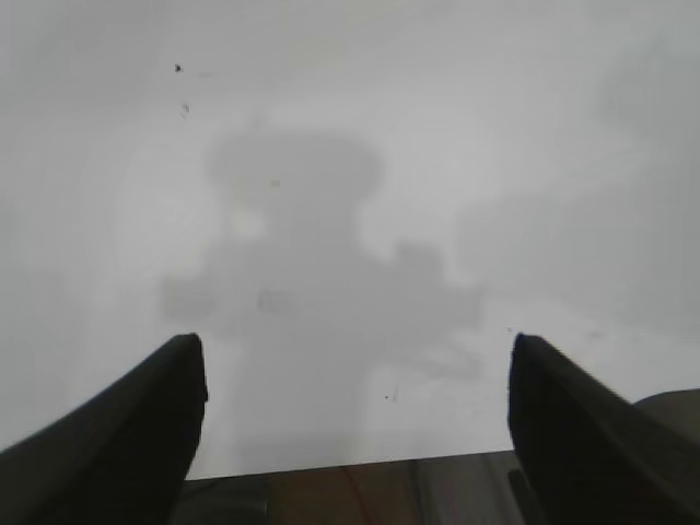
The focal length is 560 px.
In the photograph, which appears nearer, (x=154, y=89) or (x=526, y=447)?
(x=526, y=447)

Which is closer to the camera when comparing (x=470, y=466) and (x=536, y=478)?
(x=536, y=478)

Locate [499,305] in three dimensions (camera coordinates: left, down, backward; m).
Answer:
(-0.074, 0.030, -0.295)

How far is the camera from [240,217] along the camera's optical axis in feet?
0.980

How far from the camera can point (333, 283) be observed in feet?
0.985

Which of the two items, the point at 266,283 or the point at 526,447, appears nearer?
the point at 526,447

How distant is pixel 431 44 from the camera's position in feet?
0.915

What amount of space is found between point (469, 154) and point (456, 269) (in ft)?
0.194

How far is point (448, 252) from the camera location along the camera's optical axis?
0.293 metres

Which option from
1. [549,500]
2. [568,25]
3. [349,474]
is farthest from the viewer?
[349,474]

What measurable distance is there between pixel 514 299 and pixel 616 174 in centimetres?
7.9

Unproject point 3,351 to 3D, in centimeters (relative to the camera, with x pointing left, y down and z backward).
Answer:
(19.7, 5.8, -31.7)

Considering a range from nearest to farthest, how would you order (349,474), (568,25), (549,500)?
(549,500), (568,25), (349,474)

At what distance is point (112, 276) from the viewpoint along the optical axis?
1.007 feet

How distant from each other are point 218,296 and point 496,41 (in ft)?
0.634

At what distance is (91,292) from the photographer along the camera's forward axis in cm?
30.9

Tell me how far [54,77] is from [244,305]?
0.505 feet

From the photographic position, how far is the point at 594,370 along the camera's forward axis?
29.7 cm

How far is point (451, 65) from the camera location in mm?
280

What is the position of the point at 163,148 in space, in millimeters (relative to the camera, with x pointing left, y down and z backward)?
(101, -52, -296)

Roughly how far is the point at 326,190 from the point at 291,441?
139 mm

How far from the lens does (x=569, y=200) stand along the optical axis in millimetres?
285

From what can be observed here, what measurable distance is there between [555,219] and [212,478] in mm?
233
